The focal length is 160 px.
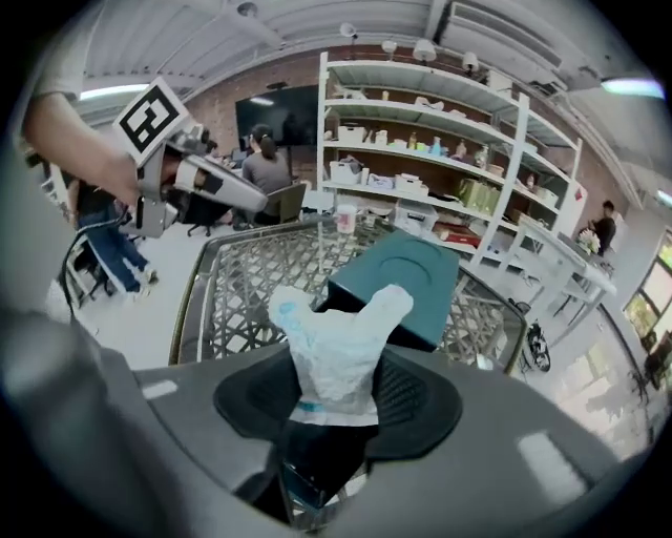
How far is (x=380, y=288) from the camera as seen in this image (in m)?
0.206

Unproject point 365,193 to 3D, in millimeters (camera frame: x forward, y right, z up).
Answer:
(2009, 356, 957)

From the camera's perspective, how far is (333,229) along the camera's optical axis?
50.9 cm

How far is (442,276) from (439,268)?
0.023 m

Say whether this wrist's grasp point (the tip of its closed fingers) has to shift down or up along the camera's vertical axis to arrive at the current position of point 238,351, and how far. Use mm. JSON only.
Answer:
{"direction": "down", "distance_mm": 74}

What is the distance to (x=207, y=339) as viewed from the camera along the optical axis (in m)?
0.191

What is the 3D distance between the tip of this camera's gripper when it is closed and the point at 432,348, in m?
0.116

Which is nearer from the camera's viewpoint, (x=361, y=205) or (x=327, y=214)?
(x=327, y=214)

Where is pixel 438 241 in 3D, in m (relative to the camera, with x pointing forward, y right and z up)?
(1.546, 1.077, 0.256)

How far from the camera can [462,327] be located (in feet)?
0.770

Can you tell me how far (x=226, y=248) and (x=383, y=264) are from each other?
0.412 m

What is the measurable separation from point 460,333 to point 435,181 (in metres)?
2.108

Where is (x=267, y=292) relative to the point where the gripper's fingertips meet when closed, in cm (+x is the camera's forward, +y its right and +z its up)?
(17.8, -13.2, -0.1)

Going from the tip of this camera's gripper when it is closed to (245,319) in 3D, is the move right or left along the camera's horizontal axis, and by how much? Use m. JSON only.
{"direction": "left", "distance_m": 0.151}

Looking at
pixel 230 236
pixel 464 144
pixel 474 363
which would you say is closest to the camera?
pixel 474 363

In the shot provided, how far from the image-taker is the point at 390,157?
5.494 feet

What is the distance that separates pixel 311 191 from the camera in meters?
2.269

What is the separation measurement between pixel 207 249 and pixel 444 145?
7.782 feet

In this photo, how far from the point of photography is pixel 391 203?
197.1 cm

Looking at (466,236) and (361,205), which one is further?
(361,205)

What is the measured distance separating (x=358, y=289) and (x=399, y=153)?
2045 millimetres

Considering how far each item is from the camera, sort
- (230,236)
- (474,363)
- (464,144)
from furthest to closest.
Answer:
(464,144) > (230,236) > (474,363)

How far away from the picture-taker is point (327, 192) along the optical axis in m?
2.107

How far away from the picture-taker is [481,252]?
1432mm

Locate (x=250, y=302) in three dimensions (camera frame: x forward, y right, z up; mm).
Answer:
(262, -163, -69)

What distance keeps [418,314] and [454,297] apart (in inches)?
7.76

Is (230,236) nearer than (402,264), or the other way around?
(402,264)
